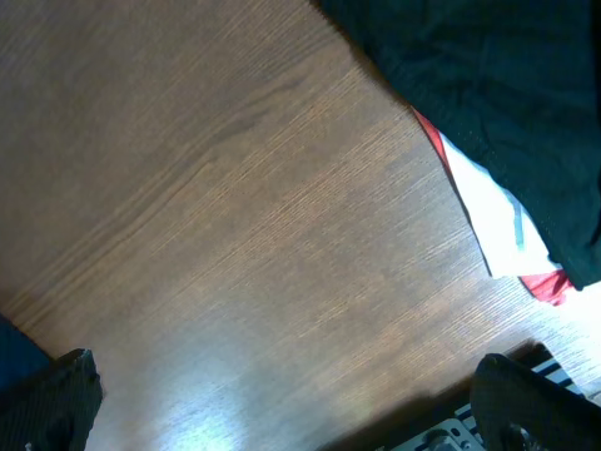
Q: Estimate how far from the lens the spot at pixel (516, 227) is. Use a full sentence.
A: From the lens, the spot at pixel (516, 227) is about 0.341 m away.
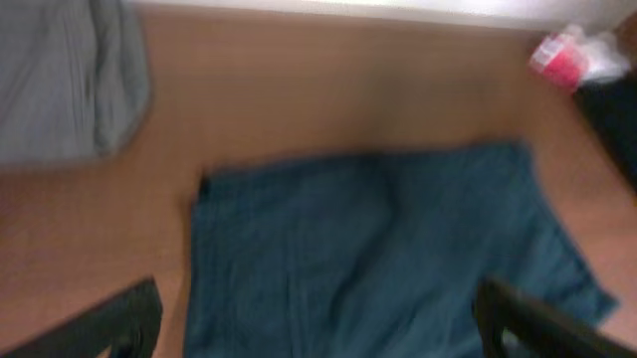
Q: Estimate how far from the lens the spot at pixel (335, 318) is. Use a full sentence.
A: From the lens, the spot at pixel (335, 318) is about 0.327 m away.
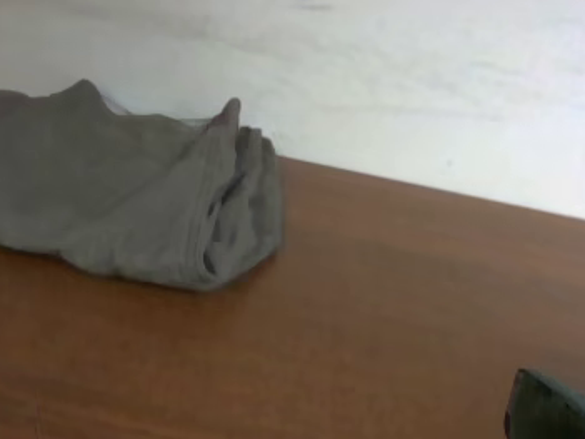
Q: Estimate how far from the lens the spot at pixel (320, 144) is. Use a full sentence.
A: From the lens, the spot at pixel (320, 144) is about 0.628 m away.
